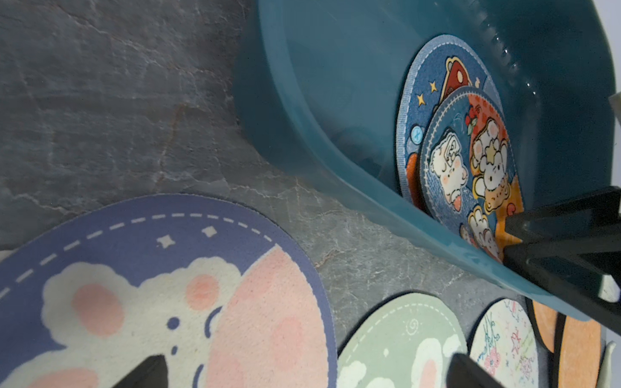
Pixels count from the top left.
Of the purple bunny coaster at x=135, y=329 and the spot at pixel x=343, y=110, nearest the camera position is the purple bunny coaster at x=135, y=329.
The spot at pixel x=119, y=46 has a depth from the camera of 12.3 cm.
The spot at pixel x=574, y=25 and the spot at pixel x=209, y=354 differ in depth, and the closer of them is the spot at pixel x=209, y=354.
Of the spot at pixel x=154, y=195 and the spot at pixel x=378, y=284, the one nearer the lens is the spot at pixel x=154, y=195.
The camera is separated from the spot at pixel x=203, y=20 by 14.4 cm.
